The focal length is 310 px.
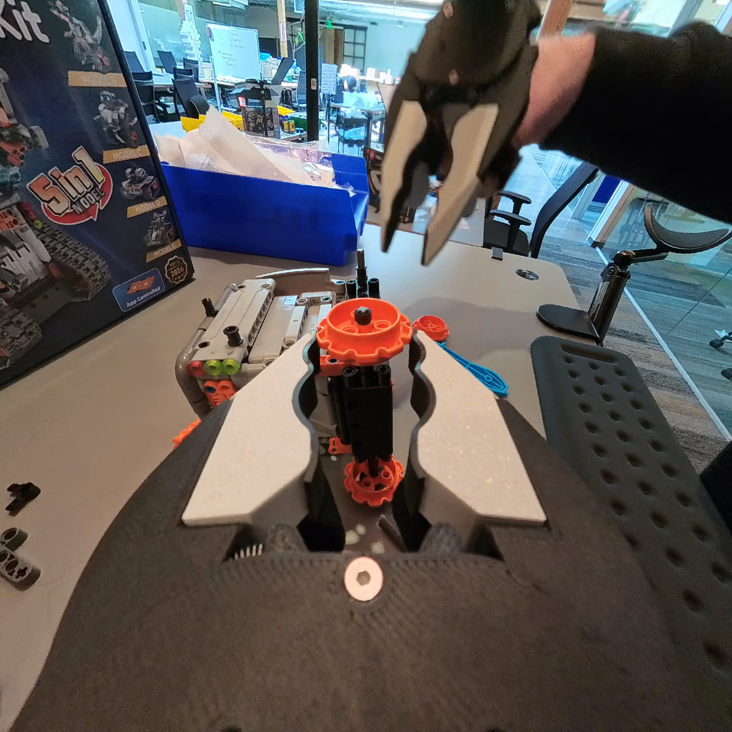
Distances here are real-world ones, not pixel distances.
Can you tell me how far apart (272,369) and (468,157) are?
0.655ft

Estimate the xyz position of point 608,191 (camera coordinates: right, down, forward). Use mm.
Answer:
(3315, -2381, 4202)

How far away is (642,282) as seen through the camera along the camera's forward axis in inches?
118.09

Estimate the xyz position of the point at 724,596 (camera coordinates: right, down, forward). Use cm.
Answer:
(19.4, 12.4, 16.6)

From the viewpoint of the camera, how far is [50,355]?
10.19 inches

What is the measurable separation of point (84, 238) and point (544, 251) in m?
3.798

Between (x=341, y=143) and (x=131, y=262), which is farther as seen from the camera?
(x=341, y=143)

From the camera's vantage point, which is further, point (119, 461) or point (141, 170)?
point (141, 170)

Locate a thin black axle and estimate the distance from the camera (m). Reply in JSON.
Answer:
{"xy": [360, 259], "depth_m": 0.187}

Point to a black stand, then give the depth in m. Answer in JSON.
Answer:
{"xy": [574, 317], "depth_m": 0.400}

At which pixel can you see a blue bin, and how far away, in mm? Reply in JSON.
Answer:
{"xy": [257, 214], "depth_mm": 395}

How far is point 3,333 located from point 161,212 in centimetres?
16.9

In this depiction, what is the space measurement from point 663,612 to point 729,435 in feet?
7.670

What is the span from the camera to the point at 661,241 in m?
0.435

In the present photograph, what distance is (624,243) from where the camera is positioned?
3.312 meters

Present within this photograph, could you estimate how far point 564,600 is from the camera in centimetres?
5.0

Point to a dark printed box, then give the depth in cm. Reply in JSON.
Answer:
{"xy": [79, 158], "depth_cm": 23.9}

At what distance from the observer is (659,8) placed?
3.711 meters

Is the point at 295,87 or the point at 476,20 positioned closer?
the point at 476,20

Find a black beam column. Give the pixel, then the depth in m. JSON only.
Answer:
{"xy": [368, 412], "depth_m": 0.143}

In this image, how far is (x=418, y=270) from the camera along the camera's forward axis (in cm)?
46.3

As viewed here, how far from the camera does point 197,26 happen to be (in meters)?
4.623

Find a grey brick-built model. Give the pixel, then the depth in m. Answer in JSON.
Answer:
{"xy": [253, 317], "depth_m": 0.171}
